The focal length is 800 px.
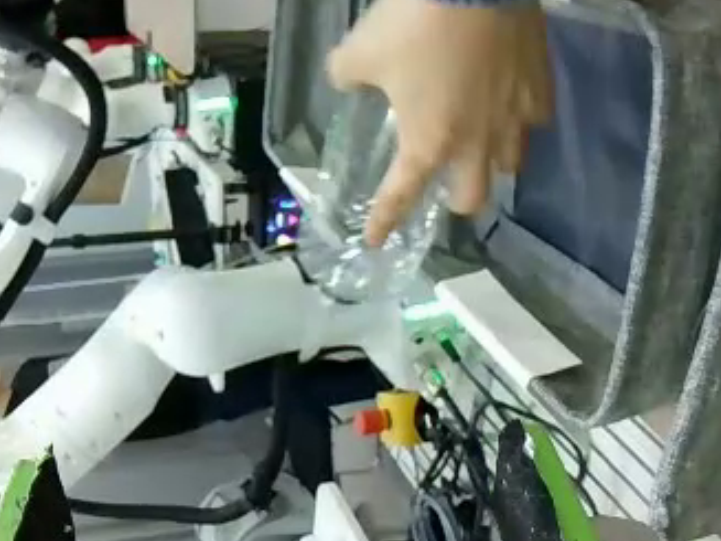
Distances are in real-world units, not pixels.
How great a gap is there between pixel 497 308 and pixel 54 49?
1.884 ft

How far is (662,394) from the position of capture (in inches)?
16.14

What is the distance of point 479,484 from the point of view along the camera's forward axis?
945 millimetres

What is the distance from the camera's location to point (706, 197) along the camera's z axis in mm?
365

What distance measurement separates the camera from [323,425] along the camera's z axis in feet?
8.304

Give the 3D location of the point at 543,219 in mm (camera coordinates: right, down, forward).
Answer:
(136, -37, 586)

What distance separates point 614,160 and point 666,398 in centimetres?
16.8

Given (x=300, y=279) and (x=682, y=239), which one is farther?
(x=300, y=279)

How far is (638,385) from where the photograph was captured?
399 mm

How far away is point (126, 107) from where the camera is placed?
6.086 ft

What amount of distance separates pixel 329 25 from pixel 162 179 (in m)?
1.267

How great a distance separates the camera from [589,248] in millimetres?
538

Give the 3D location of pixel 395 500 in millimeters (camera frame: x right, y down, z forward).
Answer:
(58, 343, 1180)

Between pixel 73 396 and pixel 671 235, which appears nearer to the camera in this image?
pixel 671 235

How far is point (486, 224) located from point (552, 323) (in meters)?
0.136

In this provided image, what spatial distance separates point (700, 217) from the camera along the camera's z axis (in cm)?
36.8

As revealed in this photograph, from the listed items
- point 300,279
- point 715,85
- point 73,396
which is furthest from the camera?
point 300,279

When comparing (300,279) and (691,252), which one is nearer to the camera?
(691,252)

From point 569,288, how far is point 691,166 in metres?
0.206

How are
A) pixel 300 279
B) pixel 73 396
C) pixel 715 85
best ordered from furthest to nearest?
1. pixel 300 279
2. pixel 73 396
3. pixel 715 85

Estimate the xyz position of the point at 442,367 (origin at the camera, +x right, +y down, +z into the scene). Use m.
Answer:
(0.100, 0.117, 0.970)

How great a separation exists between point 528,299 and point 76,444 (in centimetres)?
53.7

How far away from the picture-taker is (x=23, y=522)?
0.113 meters
